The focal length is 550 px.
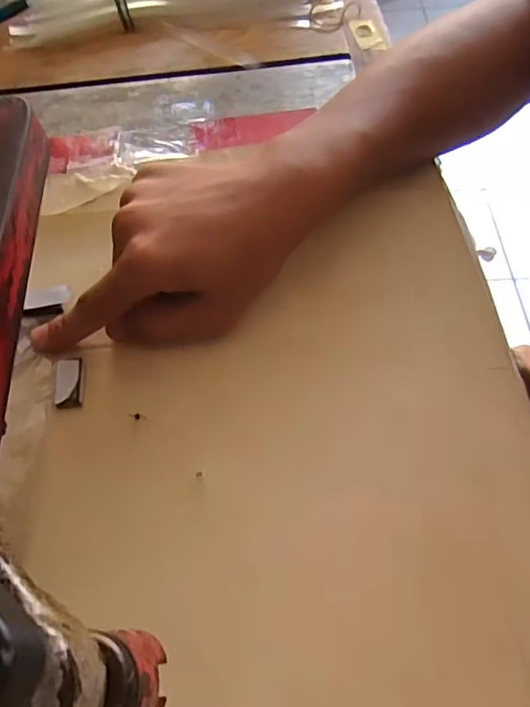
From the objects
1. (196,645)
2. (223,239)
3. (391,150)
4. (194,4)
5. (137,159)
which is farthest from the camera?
(194,4)

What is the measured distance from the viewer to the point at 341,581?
0.834ft

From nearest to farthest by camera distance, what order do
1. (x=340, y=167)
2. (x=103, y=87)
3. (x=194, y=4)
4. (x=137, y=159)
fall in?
(x=340, y=167)
(x=137, y=159)
(x=103, y=87)
(x=194, y=4)

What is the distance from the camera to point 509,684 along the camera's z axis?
0.758 ft

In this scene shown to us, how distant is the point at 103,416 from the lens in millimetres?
281

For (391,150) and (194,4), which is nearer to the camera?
(391,150)

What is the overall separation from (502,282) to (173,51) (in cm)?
132.3

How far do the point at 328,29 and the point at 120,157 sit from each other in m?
0.221

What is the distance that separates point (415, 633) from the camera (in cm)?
24.3

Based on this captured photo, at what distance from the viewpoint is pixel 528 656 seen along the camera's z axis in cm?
23.7

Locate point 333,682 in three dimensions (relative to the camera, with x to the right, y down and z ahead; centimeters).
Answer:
(2.6, 12.6, 23.2)

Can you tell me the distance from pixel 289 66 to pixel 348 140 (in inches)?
6.55

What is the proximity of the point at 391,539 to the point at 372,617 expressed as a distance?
0.033 m

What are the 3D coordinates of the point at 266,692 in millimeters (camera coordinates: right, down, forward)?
(0, 129, 230)

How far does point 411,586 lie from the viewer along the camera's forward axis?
25.3cm

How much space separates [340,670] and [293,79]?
376 millimetres

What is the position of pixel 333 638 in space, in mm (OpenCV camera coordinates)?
(27, 114, 242)

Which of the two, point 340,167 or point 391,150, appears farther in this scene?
point 391,150

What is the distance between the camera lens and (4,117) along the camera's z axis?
26.1cm

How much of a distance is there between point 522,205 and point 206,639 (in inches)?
57.06

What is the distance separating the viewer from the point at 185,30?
45.1 cm

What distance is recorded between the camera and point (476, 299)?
1.039 feet

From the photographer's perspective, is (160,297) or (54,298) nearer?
(160,297)
